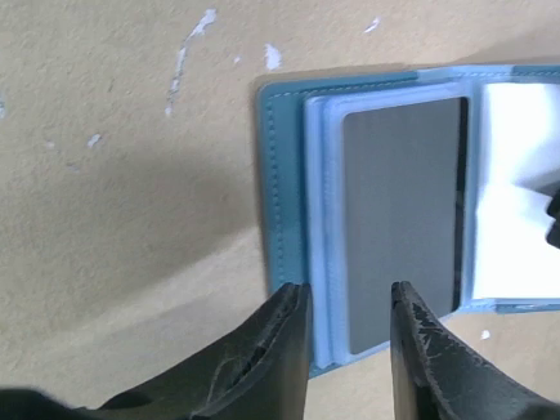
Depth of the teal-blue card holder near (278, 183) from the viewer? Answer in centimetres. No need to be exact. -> About 17 centimeters
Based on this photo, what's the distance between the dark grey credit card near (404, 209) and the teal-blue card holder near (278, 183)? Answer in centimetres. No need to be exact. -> About 5 centimeters
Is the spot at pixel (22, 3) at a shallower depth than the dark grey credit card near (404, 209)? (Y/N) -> Y
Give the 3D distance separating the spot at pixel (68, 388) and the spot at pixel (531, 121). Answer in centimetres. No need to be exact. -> About 17 centimeters
